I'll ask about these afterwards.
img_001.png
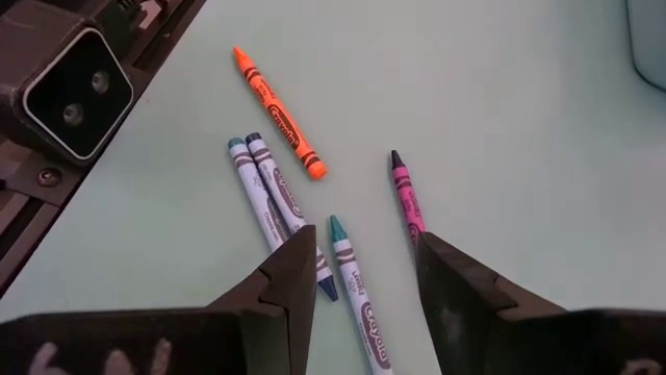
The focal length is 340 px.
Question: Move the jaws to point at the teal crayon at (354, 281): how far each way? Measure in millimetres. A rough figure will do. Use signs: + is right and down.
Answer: -2, +40

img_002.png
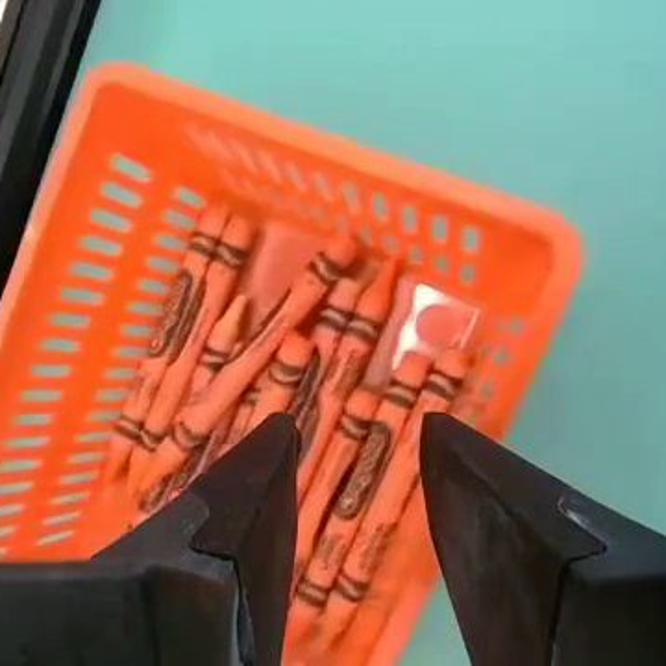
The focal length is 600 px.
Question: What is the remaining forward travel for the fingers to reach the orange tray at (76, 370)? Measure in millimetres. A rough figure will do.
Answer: 48

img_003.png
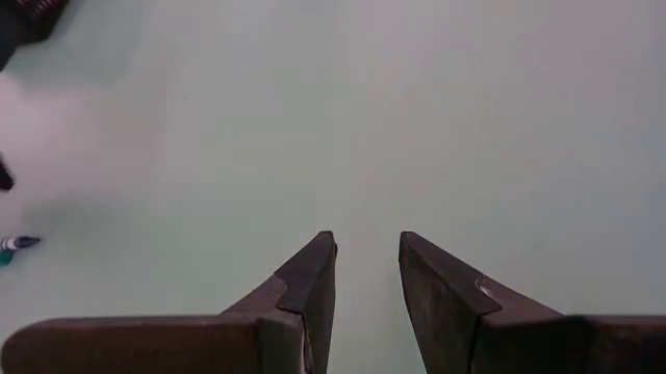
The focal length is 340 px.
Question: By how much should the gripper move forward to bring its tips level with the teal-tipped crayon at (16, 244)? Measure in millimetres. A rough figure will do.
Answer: 107

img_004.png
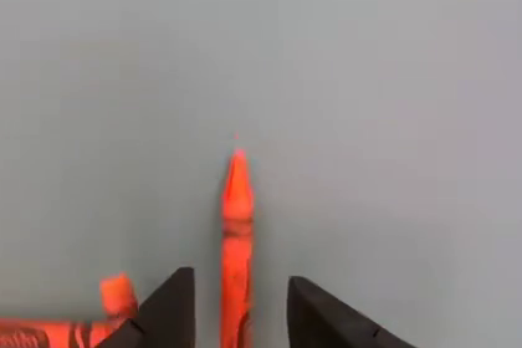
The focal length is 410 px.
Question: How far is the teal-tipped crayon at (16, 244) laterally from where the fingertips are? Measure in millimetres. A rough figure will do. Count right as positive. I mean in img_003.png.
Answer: -232

